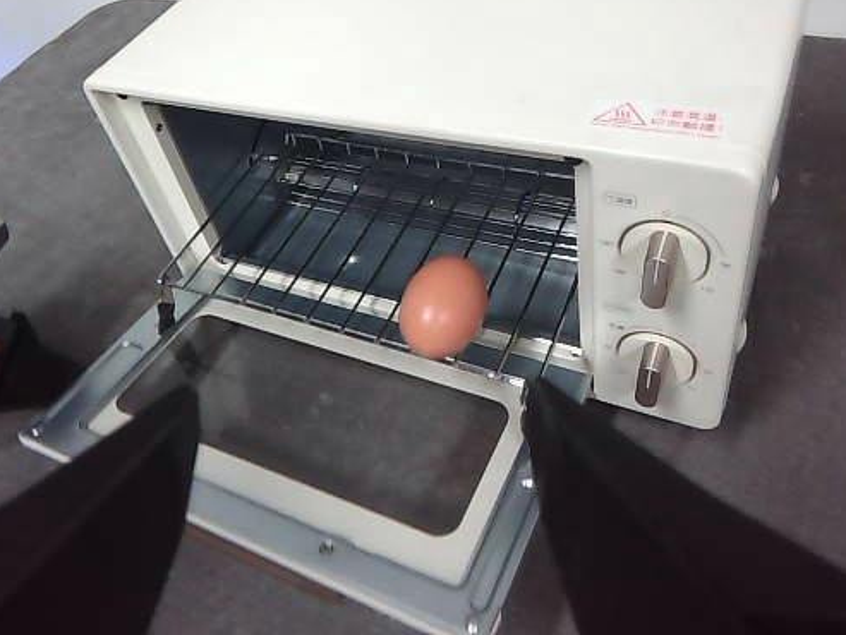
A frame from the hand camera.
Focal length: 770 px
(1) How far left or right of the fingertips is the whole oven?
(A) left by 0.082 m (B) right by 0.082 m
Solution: B
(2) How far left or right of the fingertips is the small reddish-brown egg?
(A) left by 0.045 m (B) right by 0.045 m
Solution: B
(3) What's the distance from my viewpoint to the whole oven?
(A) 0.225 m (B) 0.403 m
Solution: B
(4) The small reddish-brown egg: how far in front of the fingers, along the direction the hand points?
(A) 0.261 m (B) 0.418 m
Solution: A
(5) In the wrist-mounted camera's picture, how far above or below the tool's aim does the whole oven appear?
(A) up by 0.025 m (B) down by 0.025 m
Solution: A
